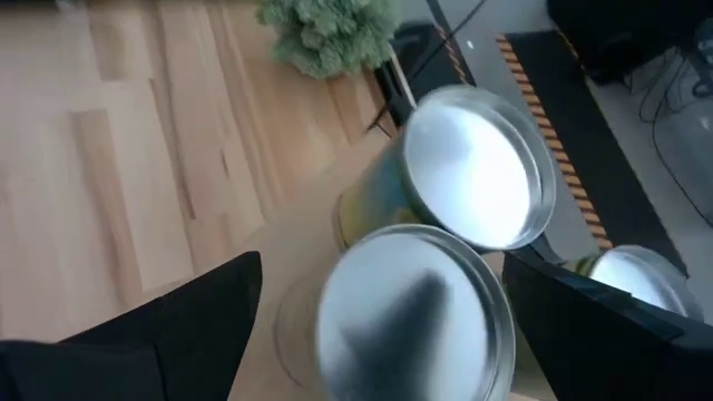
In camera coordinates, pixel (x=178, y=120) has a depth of 35.5 cm.
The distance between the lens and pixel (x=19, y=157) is 30.2 cm.
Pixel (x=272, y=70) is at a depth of 40.7 cm.
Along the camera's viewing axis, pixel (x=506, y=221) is 13.6 cm out.
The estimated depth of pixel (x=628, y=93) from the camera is 207.2 cm.
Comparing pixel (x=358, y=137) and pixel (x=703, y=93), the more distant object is pixel (x=703, y=93).
